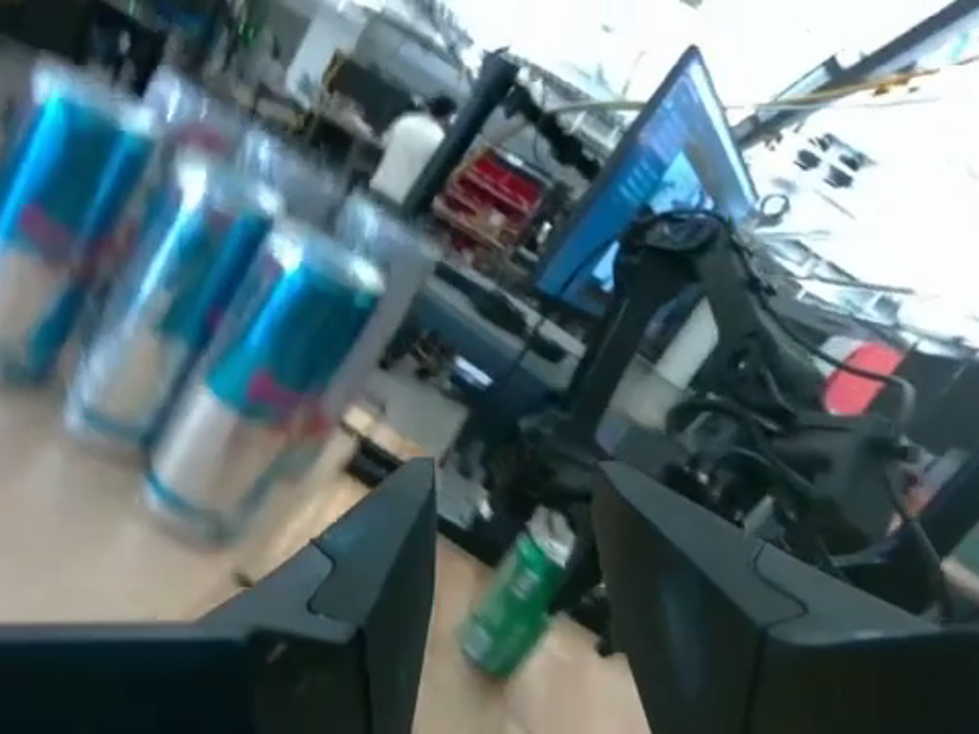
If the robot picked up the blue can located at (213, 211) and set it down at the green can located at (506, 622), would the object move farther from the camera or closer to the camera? farther
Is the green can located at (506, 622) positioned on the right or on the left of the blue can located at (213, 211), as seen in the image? right
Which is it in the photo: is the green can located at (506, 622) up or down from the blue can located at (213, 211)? down
